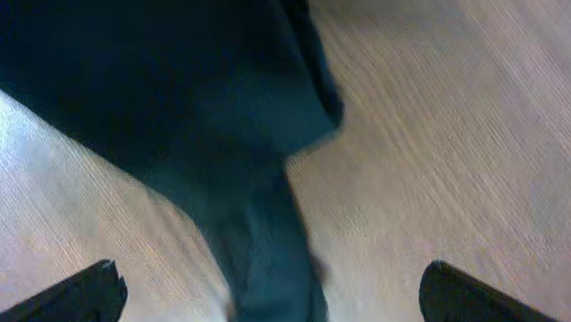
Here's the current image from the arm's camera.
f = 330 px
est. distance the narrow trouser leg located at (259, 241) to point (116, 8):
18.7 centimetres
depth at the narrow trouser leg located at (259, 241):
23.0 centimetres
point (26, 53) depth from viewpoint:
20.4 centimetres
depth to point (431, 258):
24.2 centimetres
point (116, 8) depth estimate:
21.1 centimetres
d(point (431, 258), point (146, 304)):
20.9 centimetres
